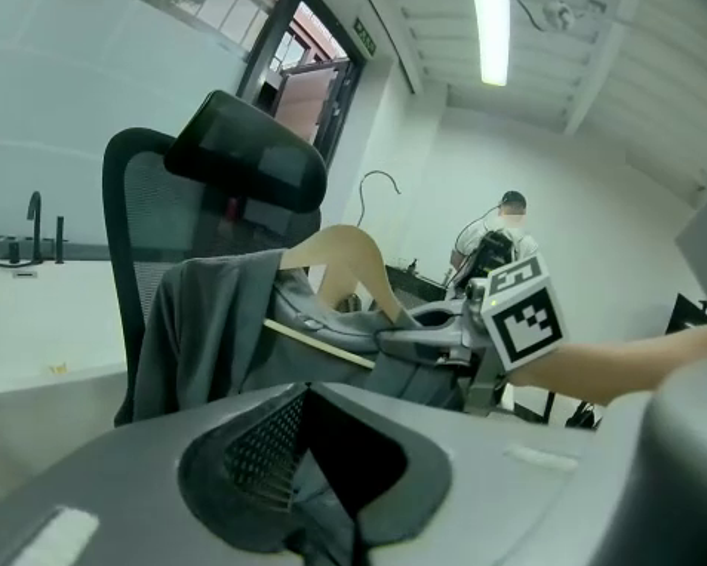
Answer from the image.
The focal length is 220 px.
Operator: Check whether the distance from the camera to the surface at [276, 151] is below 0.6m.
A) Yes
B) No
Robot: A
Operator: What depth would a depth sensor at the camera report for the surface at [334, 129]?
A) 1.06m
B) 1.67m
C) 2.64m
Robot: B
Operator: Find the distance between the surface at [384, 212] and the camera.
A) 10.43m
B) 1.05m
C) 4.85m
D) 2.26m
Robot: D
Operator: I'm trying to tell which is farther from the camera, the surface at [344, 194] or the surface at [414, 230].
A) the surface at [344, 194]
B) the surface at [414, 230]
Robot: B
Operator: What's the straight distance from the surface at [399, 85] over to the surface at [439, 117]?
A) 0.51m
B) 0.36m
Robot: A
